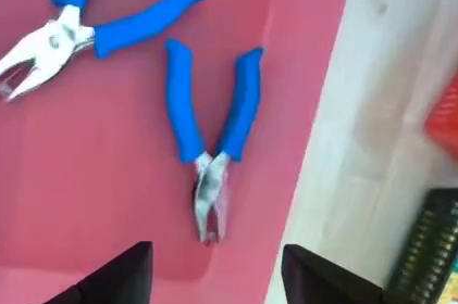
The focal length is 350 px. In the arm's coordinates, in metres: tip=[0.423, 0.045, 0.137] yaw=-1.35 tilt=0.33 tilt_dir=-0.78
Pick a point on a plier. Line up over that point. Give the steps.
Plier: at (182, 106)
Where the gripper would land: (141, 190)
Error right in the picture ≈ 0.025 m
Error up in the picture ≈ 0.057 m
Picture right, in the arm's axes = (cos(yaw), sin(yaw)) = (cos(-1.35), sin(-1.35)) = (0.219, -0.976)
Picture up, in the arm's axes = (-sin(yaw), cos(yaw)) = (0.976, 0.219)
Move = error right * picture right + error up * picture up = 0.025 * (0.219, -0.976) + 0.057 * (0.976, 0.219) = (0.061, -0.012) m
New position = tip + move = (0.423, 0.045) + (0.061, -0.012) = (0.484, 0.033) m
Length of the move = sqrt(0.061^2 + (-0.012)^2) = 0.062 m
Lined up to begin with (within 0.02 m)? 0.062 >= 0.02, so no
